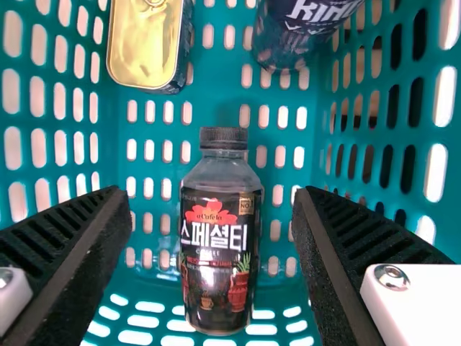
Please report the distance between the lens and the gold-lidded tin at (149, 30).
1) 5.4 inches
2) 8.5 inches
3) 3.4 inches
2) 8.5 inches
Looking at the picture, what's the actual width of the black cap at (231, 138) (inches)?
0.6 inches.
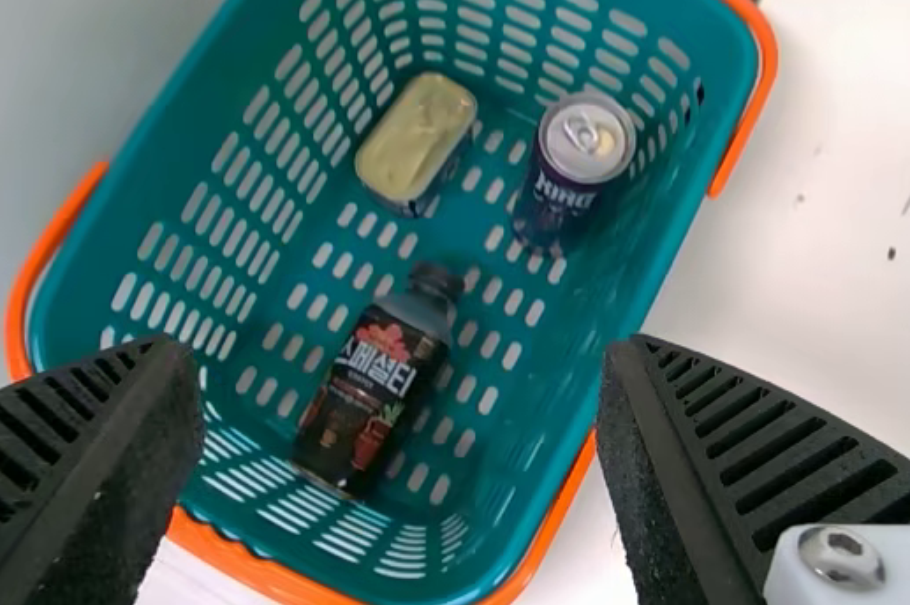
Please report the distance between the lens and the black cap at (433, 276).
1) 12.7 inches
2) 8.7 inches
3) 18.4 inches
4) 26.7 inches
3) 18.4 inches
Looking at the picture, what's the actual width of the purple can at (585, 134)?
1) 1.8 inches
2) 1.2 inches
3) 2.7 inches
1) 1.8 inches
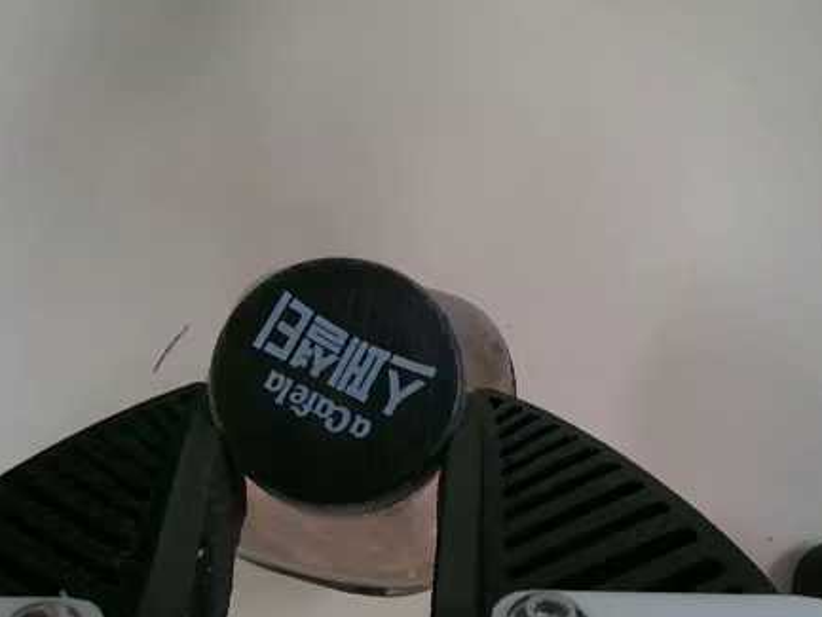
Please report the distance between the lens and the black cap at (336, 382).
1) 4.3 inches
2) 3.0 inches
1) 4.3 inches
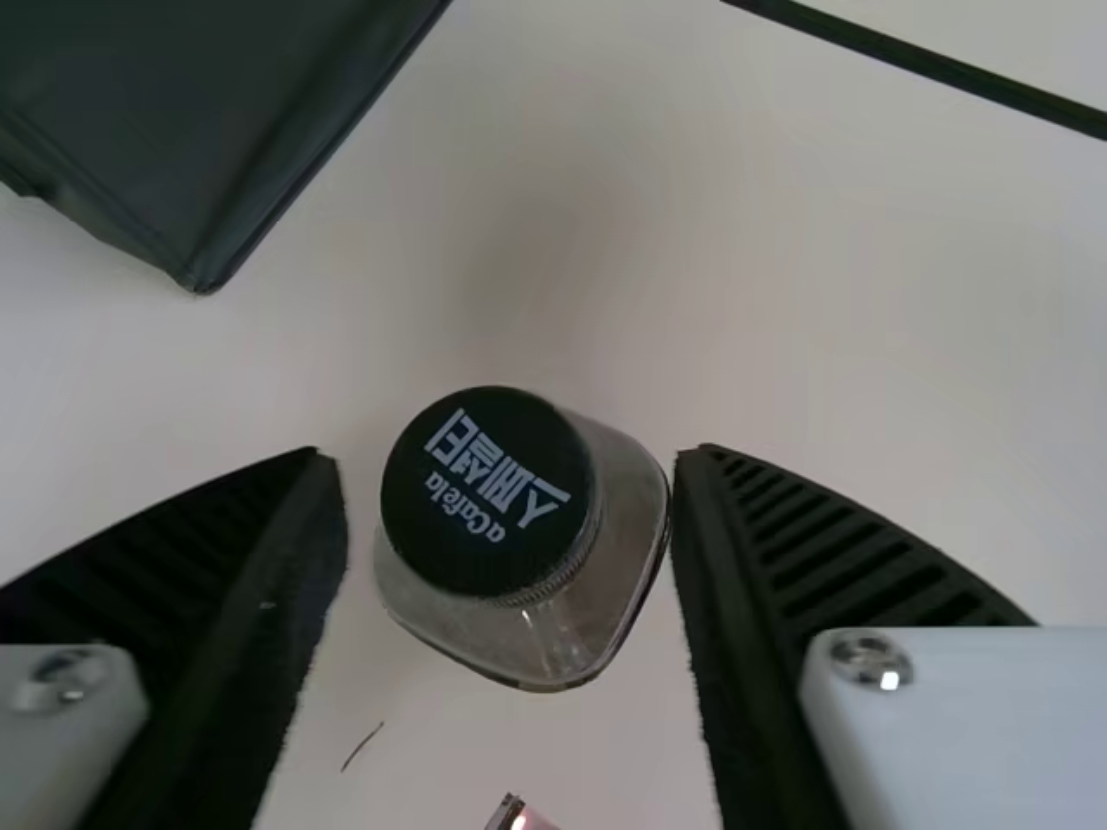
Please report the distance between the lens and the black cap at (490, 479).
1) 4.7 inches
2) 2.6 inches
1) 4.7 inches
